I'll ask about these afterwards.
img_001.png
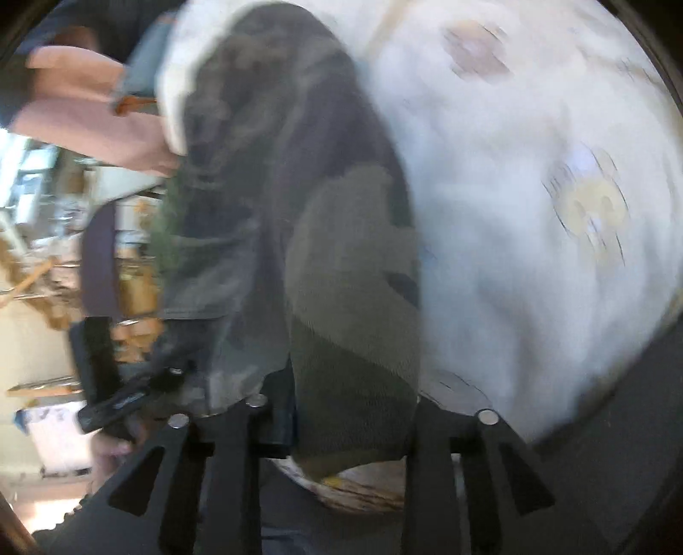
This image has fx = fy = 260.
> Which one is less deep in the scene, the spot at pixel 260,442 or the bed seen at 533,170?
the spot at pixel 260,442
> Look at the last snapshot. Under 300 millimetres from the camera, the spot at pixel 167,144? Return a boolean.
false
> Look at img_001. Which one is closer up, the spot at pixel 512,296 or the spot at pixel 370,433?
the spot at pixel 370,433
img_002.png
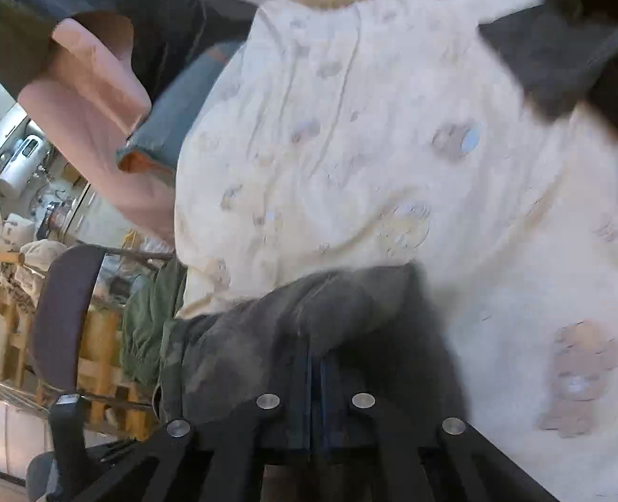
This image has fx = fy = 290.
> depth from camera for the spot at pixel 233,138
479 millimetres
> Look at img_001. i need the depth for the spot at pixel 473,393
138 millimetres
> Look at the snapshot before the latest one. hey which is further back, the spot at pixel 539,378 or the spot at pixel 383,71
the spot at pixel 383,71
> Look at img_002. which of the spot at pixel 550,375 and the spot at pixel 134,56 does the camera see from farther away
the spot at pixel 134,56
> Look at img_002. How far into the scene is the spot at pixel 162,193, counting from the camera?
730 millimetres
